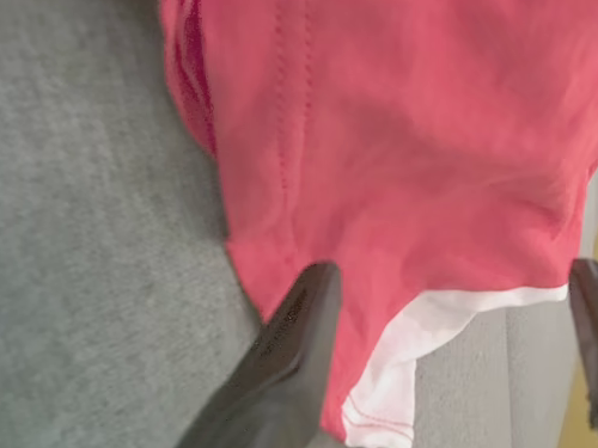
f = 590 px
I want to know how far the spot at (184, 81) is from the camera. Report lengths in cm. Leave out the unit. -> 10.5
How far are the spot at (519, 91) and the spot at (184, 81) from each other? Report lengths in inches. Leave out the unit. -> 2.5
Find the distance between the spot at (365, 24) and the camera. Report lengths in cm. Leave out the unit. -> 10.2
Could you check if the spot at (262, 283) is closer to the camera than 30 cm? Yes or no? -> yes
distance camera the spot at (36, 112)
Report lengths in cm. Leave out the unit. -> 9.9
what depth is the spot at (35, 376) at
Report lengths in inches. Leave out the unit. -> 4.0
